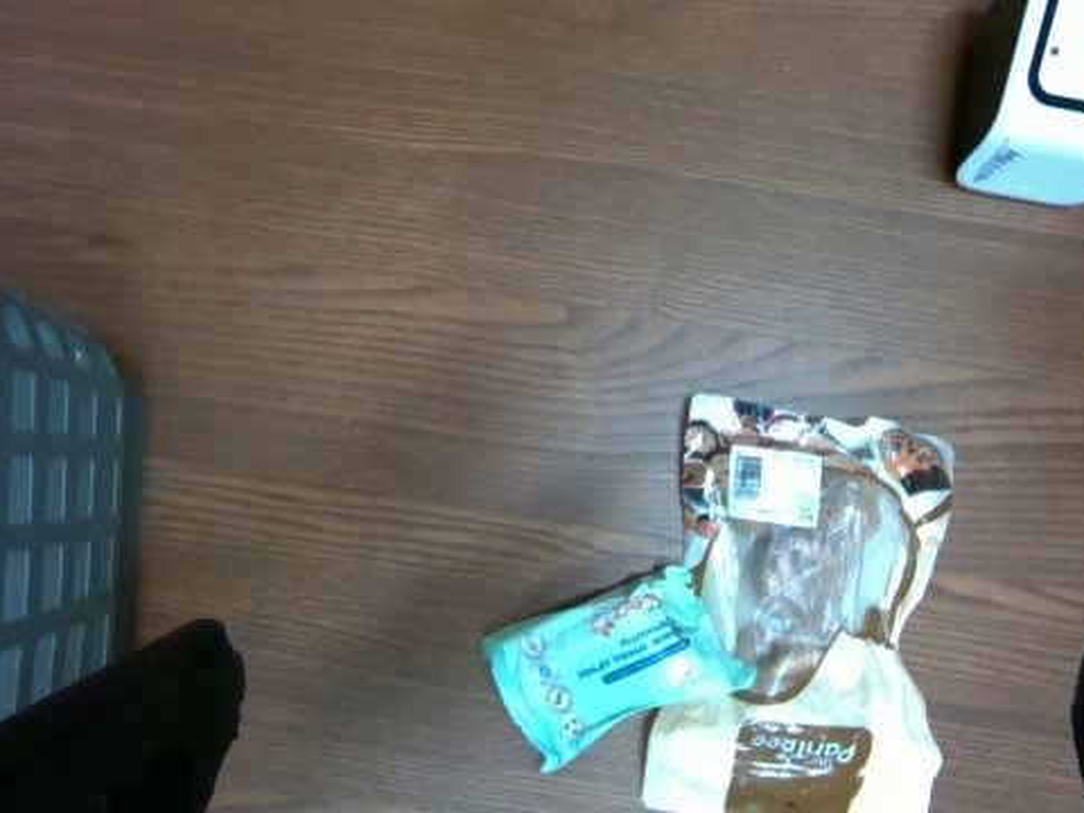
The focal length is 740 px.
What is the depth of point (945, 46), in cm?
45.7
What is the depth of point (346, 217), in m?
0.420
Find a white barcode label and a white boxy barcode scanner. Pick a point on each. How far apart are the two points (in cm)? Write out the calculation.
White barcode label: at (775, 495), depth ≈ 39.7 cm
White boxy barcode scanner: at (1076, 57), depth ≈ 38.0 cm
Gap across the image ≈ 27.8 cm
Depth gap = 39.7 - 38.0 = 1.7 cm
Distance = sqrt(gap across the image^2 + depth gap^2) = sqrt(27.8^2 + 1.7^2) = 27.9 cm
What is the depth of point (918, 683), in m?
0.416
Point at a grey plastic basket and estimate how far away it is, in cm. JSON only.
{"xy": [12, 405], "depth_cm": 28.3}
